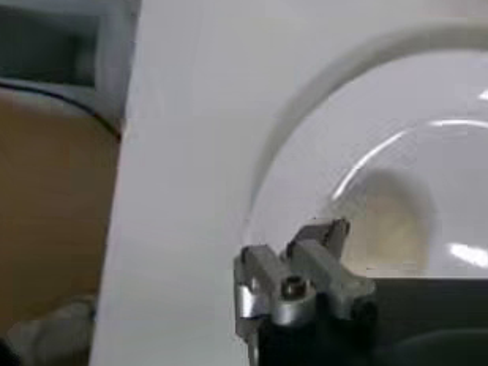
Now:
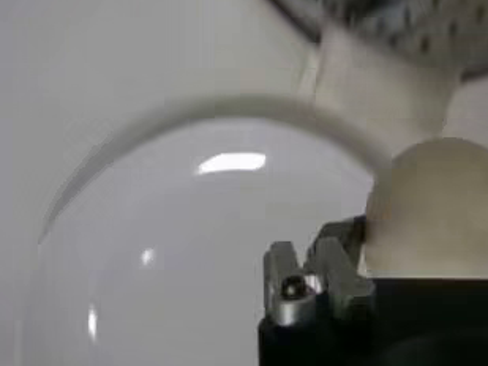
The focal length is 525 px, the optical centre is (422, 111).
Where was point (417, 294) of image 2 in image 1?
on the gripper
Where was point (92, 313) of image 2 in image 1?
hidden
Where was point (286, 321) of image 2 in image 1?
on the gripper
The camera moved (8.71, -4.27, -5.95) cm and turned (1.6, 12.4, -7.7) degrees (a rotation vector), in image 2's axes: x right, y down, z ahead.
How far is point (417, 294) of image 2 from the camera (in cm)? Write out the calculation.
Same point in image 1: it moves with the camera, so can't triangulate
Depth ~ 15.8 cm
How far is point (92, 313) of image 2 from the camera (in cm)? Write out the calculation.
Same point in image 1: hidden, so can't triangulate
Depth ~ 41.3 cm
